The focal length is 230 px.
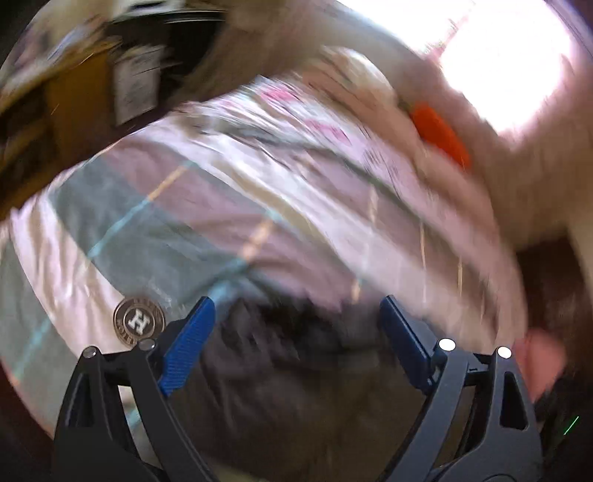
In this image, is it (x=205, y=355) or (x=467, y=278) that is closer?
(x=205, y=355)

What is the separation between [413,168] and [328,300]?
0.763m

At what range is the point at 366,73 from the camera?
2.522ft

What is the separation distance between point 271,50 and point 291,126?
94.9 centimetres

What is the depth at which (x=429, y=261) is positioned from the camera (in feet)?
1.808

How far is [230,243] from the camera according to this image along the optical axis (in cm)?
35.3

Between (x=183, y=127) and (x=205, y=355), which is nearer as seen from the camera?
(x=205, y=355)

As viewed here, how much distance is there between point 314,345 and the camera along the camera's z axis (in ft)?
0.985

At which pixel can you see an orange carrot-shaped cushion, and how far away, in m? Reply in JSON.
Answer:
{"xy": [441, 134], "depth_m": 0.932}

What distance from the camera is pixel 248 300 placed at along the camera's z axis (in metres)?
0.310

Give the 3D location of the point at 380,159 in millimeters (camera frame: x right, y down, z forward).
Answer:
(297, -272, 731)

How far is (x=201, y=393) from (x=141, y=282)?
0.577 ft

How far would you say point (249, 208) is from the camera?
15.87 inches

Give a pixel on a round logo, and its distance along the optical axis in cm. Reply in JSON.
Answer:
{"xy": [139, 320], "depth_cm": 24.1}

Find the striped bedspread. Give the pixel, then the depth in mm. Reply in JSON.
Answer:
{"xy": [208, 230], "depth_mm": 350}

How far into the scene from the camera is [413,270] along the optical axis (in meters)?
0.504

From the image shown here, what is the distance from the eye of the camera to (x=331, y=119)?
0.739m

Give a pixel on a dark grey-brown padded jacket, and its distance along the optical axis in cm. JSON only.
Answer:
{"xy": [296, 389], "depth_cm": 25.9}

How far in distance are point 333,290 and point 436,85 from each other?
4.014ft

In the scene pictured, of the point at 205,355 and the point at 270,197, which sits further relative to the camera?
the point at 270,197

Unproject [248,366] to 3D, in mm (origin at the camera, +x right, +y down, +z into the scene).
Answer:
(-61, 165, 251)
